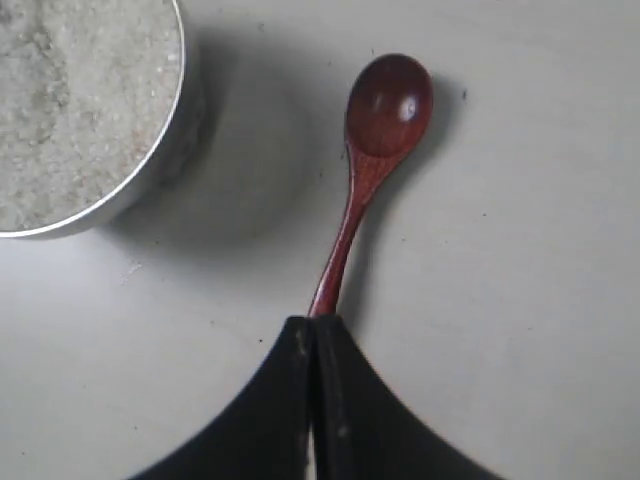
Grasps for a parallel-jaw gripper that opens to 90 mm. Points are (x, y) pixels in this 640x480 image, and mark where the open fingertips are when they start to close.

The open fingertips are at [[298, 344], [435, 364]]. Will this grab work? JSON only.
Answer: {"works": false, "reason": "misses"}

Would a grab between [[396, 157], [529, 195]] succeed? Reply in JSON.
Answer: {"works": false, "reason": "finger_hits_object"}

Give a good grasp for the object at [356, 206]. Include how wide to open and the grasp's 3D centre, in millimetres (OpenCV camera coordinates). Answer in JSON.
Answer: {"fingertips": [[320, 107], [415, 190]], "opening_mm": 65, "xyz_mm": [24, -36, 245]}

